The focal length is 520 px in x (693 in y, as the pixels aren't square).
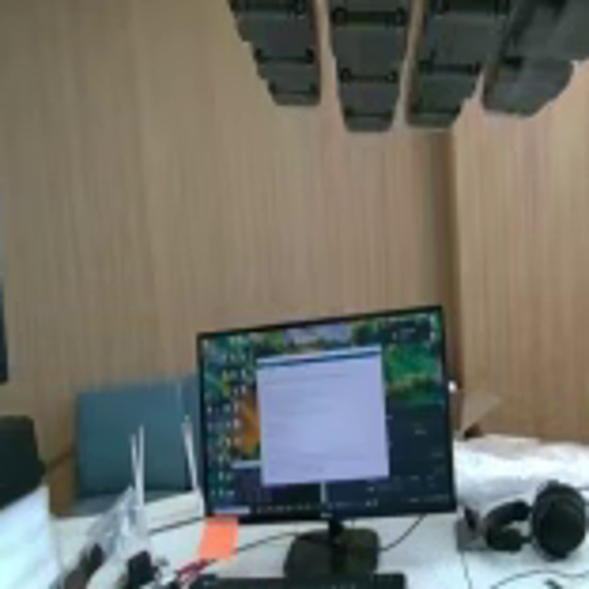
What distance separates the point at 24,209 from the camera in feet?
9.724

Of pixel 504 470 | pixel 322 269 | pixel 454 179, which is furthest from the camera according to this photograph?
pixel 322 269

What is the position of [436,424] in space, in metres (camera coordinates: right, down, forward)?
(0.295, 0.204, 1.049)

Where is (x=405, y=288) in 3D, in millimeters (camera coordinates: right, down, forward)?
(605, -23, 2774)

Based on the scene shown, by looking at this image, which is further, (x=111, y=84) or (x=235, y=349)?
(x=111, y=84)

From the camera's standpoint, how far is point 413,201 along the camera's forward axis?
2.754 m

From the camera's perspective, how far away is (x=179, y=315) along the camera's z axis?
9.517 ft

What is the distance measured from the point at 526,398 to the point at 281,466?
5.987 ft

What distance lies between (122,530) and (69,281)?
1.944 metres

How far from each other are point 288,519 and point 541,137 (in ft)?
6.730

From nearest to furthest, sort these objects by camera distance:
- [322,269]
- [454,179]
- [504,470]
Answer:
[504,470] → [454,179] → [322,269]

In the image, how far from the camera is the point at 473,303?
2.504 m

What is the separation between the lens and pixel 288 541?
121.5 centimetres

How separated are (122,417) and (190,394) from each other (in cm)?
37.1

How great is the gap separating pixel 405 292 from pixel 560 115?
1.012 meters

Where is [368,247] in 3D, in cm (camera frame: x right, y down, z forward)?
(40.0, -19.0, 278.6)

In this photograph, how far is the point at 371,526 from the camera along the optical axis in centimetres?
120.4

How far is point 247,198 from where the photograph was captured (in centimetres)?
284.4

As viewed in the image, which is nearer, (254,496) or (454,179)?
(254,496)

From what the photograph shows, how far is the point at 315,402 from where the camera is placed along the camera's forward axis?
3.668 ft

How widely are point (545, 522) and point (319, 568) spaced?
1.542 ft

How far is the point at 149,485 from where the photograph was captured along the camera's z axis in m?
2.669
